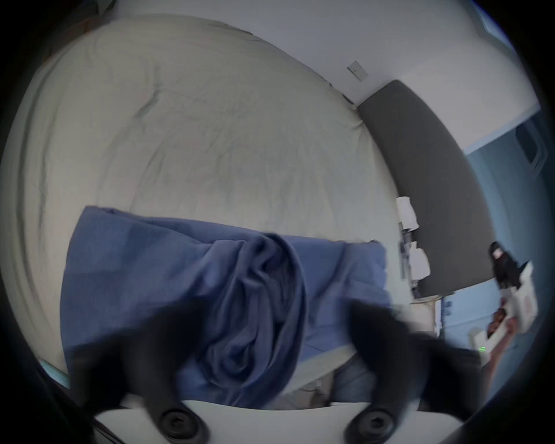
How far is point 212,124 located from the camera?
0.606ft

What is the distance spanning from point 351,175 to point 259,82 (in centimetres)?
33.5

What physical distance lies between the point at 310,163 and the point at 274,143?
0.263 feet

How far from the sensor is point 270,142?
0.790ft

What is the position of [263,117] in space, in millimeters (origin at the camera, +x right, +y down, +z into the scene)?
(-25, -189, 254)

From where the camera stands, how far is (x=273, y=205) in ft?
0.668

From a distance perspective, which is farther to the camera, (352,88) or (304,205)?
(352,88)

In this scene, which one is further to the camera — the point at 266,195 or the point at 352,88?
the point at 352,88

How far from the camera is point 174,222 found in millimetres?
126

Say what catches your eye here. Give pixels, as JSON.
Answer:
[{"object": "shirt", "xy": [150, 270]}]

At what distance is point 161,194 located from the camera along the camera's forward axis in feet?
0.419

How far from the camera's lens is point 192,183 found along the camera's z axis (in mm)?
149

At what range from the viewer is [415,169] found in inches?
27.03

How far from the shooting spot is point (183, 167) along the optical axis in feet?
0.483

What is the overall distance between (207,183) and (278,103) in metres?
0.280

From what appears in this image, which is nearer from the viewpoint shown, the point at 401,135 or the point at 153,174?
the point at 153,174

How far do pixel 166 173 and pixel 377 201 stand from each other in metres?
0.563

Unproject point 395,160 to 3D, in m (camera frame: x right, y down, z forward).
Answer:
(0.729, -0.388, 0.801)
